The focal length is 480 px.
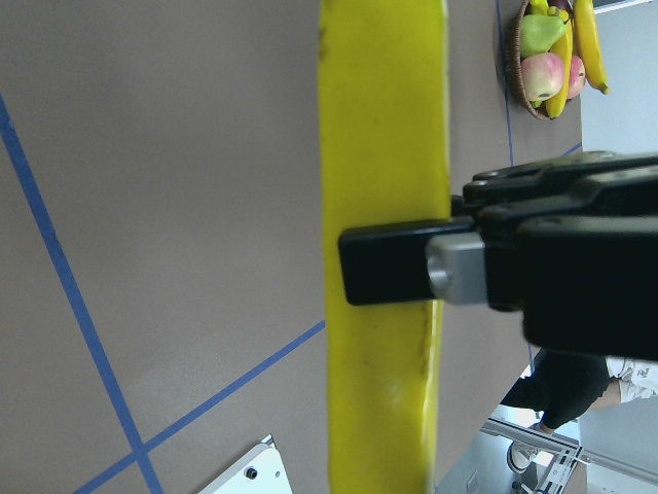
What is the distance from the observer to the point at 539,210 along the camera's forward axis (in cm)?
11.6

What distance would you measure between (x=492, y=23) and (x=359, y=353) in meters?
0.84

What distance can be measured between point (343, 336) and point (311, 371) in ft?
1.49

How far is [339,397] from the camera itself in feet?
0.50

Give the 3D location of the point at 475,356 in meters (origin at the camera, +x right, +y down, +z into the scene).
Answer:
(0.271, 0.199, 0.884)

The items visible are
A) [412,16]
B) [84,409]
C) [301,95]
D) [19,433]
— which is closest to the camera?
[412,16]

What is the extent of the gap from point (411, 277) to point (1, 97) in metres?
0.35

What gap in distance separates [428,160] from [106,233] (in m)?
0.34

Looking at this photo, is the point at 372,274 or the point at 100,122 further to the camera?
the point at 100,122

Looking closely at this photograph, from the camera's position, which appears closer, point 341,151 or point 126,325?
point 341,151

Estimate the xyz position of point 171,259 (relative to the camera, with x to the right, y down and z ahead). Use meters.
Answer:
(-0.145, 0.010, 0.439)

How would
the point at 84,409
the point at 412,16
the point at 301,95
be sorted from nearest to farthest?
the point at 412,16
the point at 84,409
the point at 301,95

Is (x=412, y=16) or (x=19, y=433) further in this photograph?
(x=19, y=433)

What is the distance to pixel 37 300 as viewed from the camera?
0.36 metres

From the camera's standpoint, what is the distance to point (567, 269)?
98mm

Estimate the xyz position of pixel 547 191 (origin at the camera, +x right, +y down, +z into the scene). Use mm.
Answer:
(66, -17, 145)

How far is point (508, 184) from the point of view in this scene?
5.97 inches

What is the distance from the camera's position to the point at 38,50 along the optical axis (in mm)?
350

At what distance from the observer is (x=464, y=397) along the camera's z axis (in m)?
0.87

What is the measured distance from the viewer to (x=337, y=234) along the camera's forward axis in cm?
13.7

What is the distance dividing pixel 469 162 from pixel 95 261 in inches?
24.34

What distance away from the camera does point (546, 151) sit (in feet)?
3.38

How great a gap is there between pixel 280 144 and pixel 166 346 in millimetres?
238
